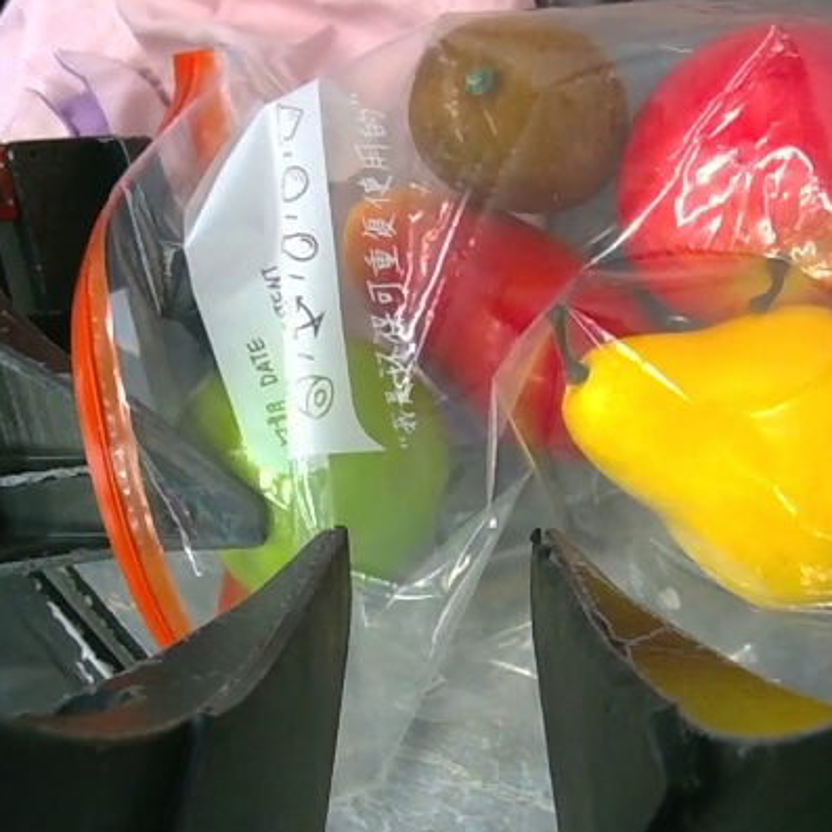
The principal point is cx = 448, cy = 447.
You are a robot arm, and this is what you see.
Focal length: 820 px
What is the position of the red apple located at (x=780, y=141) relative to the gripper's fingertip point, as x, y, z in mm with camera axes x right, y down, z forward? 76, -85, 33
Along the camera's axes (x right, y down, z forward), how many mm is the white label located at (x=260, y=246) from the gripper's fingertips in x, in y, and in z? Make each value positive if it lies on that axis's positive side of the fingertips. -44, -65, 49
